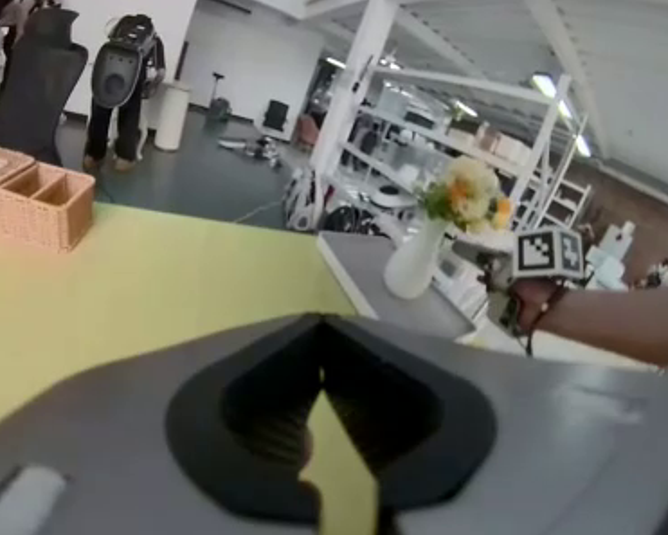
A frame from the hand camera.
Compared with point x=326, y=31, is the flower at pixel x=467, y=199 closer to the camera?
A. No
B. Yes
B. Yes
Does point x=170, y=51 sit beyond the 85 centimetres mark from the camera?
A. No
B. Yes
B. Yes
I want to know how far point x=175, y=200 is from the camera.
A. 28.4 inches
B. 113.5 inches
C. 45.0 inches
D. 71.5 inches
D. 71.5 inches
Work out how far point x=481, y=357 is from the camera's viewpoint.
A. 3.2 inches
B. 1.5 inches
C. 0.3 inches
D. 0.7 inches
A. 3.2 inches
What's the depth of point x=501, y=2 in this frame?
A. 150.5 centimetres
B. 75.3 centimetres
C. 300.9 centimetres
A. 150.5 centimetres
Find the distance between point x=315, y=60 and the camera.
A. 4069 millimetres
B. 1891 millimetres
A. 4069 millimetres
